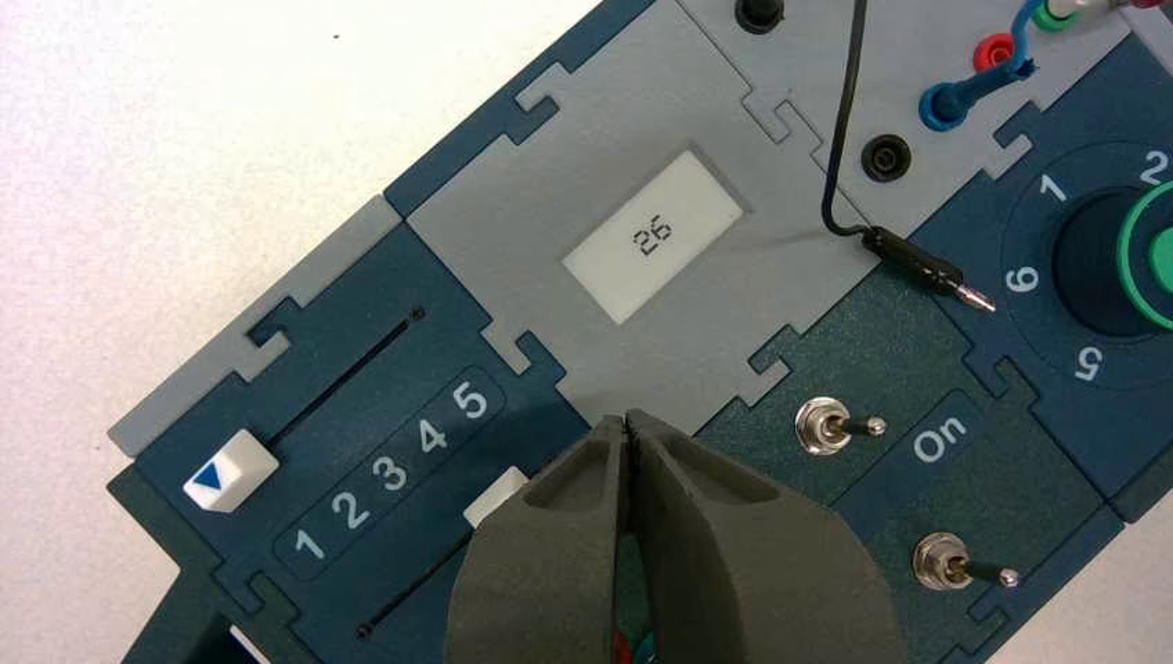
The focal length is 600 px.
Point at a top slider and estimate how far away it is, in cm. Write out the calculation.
Location: (230, 469)
Endpoints: (211, 456), (249, 494)
Apparent span = √((249 - 211)² + (494 - 456)²) = 54 px
True span ≈ 1.4 cm
Depth = focal length × true span / apparent span = 600 × 1.4 / 54 = 15.6 cm
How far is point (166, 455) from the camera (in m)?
0.162
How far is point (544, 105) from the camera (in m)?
0.170
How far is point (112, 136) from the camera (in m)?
0.247
